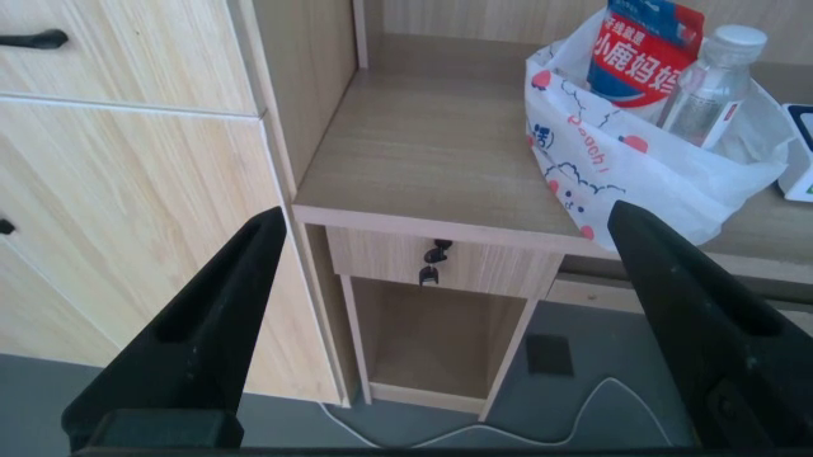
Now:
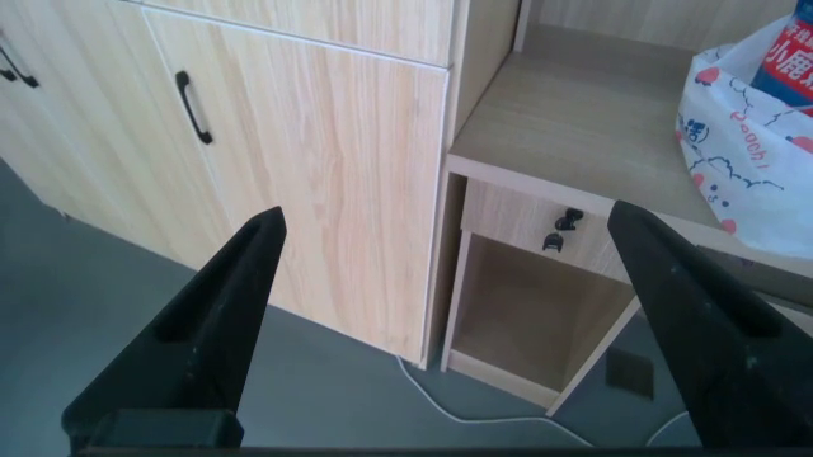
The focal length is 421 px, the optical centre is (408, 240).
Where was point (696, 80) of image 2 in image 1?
[533, 85]
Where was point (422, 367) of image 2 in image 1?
[346, 406]
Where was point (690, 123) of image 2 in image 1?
[536, 128]
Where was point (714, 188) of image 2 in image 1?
[568, 194]
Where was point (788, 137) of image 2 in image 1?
[620, 138]
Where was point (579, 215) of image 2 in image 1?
[448, 244]
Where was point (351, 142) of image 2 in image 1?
[182, 207]
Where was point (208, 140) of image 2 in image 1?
[9, 228]
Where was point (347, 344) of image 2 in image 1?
[261, 401]
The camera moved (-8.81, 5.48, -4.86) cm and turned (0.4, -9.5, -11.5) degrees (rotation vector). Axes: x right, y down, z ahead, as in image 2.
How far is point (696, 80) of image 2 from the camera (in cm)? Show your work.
Match in image 1: (533, 85)
Lens distortion: small
Without the rotation = (533, 85) rotated by (-0.4, 9.5, 11.5) degrees = (644, 114)
Shift in x = 644 - 696 = -52 px
Pixels from centre = 644 - 408 = 236 px
Depth = (focal length * move right - pixels from centre * move ahead) / shift = (421 * (-8.81) - 236 * (-4.86)) / (-52) = (-3709.01 - (-1146.96)) / (-52) = -2562.05 / (-52) = 49.3 cm
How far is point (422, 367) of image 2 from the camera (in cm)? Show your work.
Match in image 1: (346, 406)
Lens distortion: small
Without the rotation = (346, 406) rotated by (-0.4, 9.5, 11.5) degrees = (384, 398)
Shift in x = 384 - 422 = -38 px
Pixels from centre = 384 - 408 = -24 px
Depth = (focal length * move right - pixels from centre * move ahead) / shift = (421 * (-8.81) - (-24) * (-4.86)) / (-38) = (-3709.01 - 116.64) / (-38) = -3825.65 / (-38) = 100.7 cm
